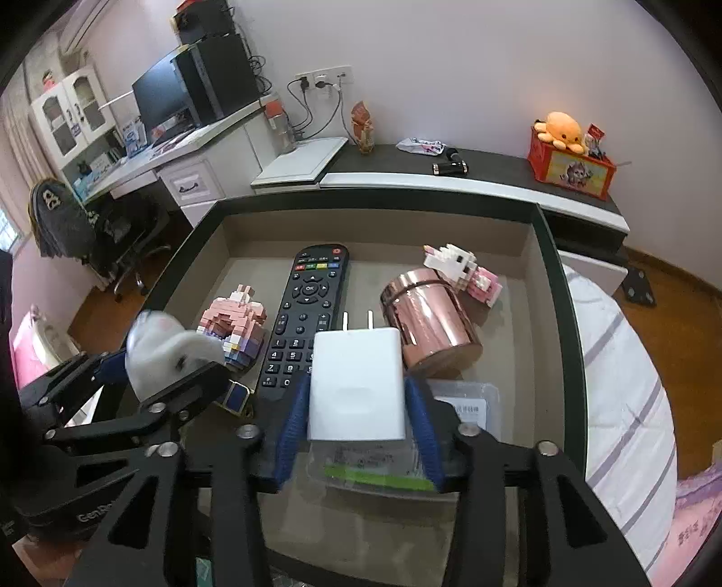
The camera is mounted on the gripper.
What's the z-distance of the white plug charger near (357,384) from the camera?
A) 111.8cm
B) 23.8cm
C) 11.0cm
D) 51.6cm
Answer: C
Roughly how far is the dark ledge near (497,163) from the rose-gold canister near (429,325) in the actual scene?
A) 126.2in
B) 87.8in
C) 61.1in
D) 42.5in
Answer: D
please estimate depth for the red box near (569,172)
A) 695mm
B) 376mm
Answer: A
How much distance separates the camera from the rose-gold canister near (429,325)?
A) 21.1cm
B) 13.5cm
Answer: B
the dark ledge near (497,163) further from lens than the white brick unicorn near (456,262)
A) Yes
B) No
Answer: A
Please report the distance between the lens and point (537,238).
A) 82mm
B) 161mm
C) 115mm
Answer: B
